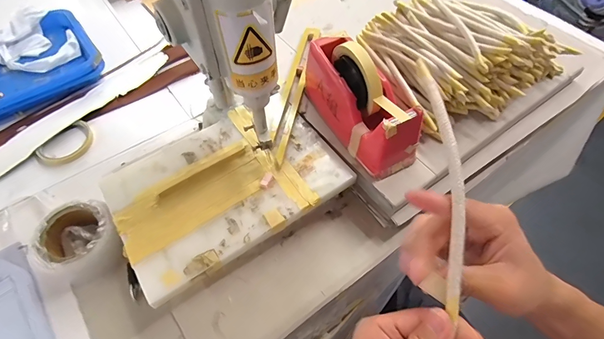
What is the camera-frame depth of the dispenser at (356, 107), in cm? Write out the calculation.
Edge pixels: (309, 48), (413, 162)
Real span across the line of sight ≈ 21.4 cm
Apparent span = √((413 − 309)² + (162 − 48)²) = 154 px
Focal length ≈ 350 px
Depth = focal length × real span / apparent span = 350 × 21.4 / 154 = 48.6 cm
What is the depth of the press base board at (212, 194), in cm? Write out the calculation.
Edge pixels: (123, 253), (315, 134)
Real span across the line of sight ≈ 31.2 cm
Apparent span = √((315 − 123)² + (253 − 134)²) = 226 px
Depth = focal length × real span / apparent span = 350 × 31.2 / 226 = 48.3 cm
